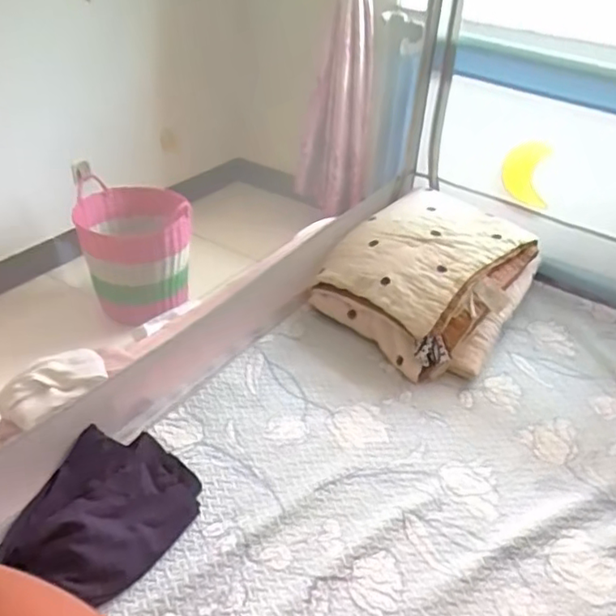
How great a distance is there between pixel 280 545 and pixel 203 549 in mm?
130

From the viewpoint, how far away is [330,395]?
1.31m

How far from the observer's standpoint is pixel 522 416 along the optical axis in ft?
4.24

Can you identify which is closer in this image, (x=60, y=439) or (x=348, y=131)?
(x=60, y=439)

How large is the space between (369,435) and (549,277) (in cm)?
71.6

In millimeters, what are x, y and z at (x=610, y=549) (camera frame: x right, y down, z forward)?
(526, 420, 1047)

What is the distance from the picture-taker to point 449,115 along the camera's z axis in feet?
5.19

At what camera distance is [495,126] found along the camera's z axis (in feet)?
5.15

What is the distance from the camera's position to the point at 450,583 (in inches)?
39.03

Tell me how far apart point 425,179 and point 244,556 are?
1.11 metres

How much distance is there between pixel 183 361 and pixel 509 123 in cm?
102.0

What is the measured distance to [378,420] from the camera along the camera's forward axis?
1.26 metres

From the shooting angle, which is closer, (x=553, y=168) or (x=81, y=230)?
(x=553, y=168)

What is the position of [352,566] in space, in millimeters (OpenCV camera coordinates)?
(75, 432, 1009)

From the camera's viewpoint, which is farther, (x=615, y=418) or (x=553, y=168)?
(x=553, y=168)

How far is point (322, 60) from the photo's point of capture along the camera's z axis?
6.584ft

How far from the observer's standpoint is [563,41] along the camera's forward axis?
1557 mm

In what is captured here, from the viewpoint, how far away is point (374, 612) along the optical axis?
951 millimetres

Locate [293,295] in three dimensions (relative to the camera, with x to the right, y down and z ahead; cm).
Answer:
(-3.5, -3.1, 149.9)

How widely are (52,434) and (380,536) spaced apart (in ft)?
1.92

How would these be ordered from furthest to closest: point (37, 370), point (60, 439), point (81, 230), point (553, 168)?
point (81, 230), point (553, 168), point (37, 370), point (60, 439)

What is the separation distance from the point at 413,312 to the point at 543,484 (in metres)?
0.44

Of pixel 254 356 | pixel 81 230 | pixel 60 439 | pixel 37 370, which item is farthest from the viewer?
pixel 81 230
